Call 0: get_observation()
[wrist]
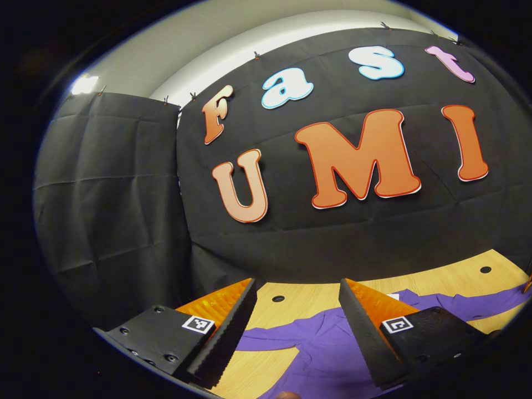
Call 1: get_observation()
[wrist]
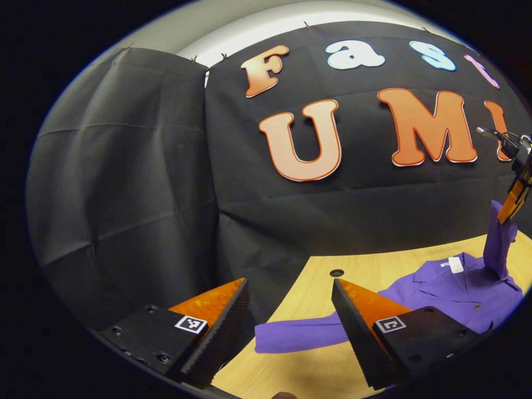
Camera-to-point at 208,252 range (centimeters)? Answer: 77.3
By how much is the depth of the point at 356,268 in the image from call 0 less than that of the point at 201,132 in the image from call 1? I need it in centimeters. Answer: 23.3
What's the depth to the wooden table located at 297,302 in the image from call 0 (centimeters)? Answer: 59.7
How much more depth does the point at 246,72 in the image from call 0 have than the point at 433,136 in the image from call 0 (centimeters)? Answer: 39.2
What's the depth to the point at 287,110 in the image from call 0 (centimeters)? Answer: 61.2
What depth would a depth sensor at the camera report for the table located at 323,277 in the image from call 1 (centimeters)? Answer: 56.6
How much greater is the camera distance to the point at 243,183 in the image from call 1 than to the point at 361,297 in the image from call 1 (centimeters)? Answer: 72.8
